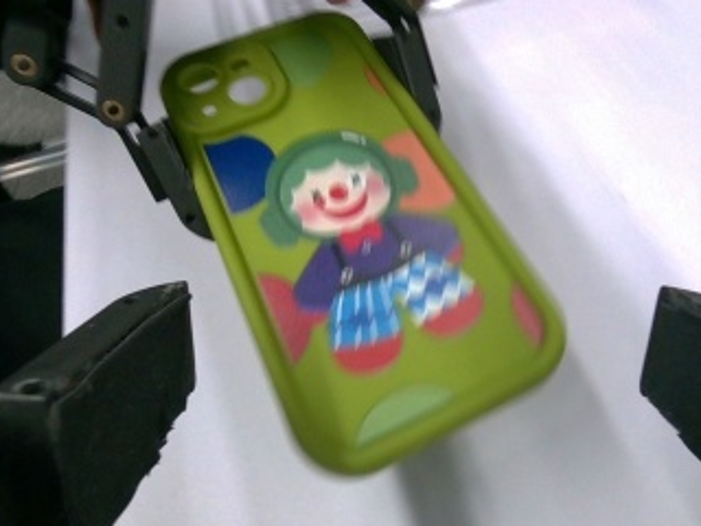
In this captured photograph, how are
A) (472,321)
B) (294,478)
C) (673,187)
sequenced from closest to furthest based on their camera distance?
(472,321), (294,478), (673,187)

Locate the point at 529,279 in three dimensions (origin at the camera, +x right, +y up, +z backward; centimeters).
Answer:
(4.7, -0.4, -12.3)

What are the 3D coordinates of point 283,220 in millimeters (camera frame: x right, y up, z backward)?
(-19, 12, -137)

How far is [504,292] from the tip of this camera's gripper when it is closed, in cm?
2.9

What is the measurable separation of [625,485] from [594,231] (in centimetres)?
10.3

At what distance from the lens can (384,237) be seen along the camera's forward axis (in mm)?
132

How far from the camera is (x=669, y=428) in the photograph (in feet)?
0.54

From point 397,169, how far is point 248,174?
4.5cm

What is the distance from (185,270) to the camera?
219mm

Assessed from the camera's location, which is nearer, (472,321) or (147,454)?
(147,454)

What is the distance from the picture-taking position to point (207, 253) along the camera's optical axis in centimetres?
22.1

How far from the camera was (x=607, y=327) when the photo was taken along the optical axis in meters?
0.18

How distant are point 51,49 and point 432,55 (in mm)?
197

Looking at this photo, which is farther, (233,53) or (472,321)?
(233,53)

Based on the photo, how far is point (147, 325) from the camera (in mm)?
71

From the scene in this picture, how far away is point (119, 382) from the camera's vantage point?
0.209 ft

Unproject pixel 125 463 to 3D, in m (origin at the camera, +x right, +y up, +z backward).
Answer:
(-0.031, -0.027, -0.066)

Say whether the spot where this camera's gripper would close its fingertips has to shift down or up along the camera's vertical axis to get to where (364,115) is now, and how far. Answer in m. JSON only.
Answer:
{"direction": "up", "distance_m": 0.054}

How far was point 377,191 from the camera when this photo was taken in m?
0.14

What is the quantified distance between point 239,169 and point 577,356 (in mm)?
141

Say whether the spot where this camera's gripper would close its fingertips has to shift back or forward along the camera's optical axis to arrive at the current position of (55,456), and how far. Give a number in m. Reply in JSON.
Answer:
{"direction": "back", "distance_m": 0.059}

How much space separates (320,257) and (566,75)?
201 mm

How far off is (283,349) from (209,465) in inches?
3.34

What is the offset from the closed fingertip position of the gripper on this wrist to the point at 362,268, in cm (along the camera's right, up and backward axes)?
(-1.0, 0.5, -1.6)

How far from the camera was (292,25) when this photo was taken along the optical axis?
0.17 metres

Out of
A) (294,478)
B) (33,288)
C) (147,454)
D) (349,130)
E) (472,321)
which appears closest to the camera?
(147,454)

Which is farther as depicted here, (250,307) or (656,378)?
(250,307)
